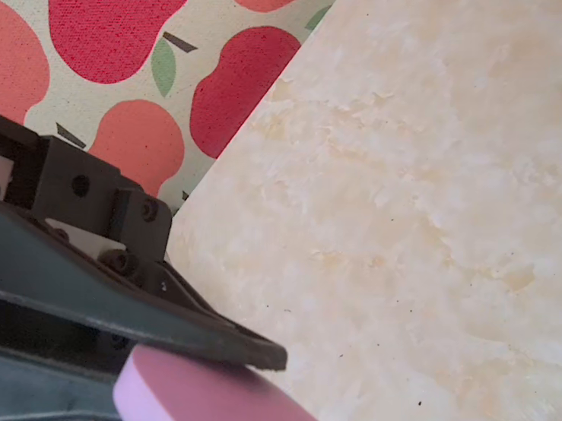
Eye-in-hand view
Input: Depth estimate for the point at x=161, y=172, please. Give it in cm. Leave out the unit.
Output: 71.2
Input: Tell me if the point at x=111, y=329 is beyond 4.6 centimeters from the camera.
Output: Yes
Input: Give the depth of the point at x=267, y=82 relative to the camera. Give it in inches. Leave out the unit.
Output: 27.7
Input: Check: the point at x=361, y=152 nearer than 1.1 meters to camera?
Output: Yes
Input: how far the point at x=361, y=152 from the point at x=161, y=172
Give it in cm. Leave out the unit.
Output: 32.4
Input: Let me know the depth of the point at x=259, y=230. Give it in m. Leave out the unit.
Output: 0.553
